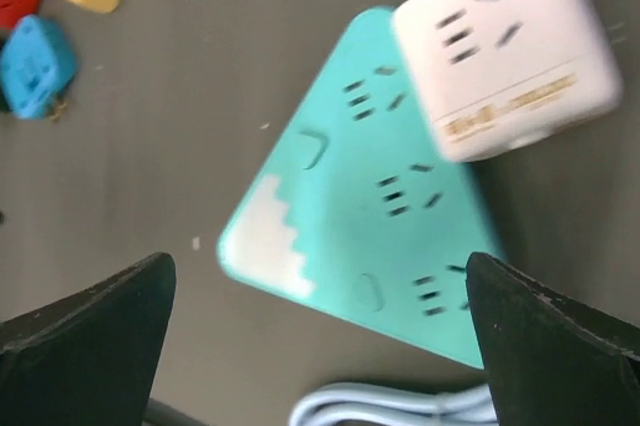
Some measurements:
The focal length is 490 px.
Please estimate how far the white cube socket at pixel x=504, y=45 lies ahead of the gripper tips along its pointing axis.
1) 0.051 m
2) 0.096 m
1
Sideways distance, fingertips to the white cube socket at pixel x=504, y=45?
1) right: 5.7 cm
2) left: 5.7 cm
1
